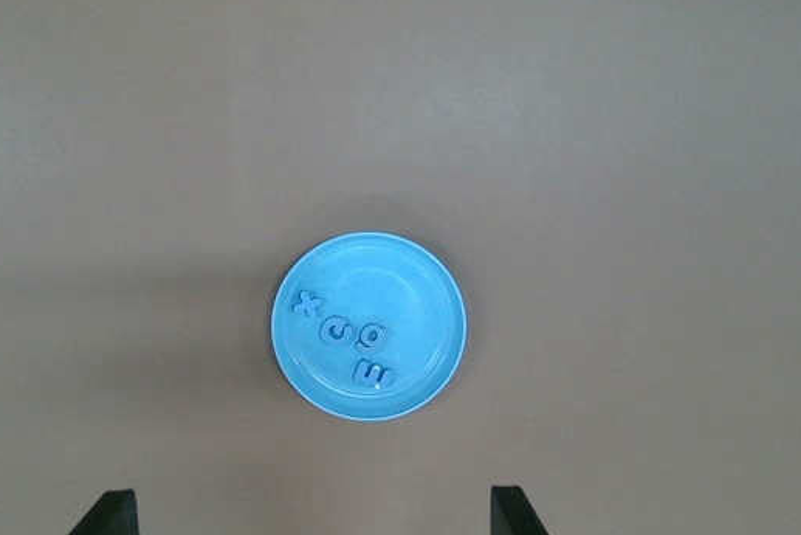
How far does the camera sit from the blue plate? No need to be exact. Approximately 63cm
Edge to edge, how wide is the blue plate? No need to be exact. Approximately 20cm
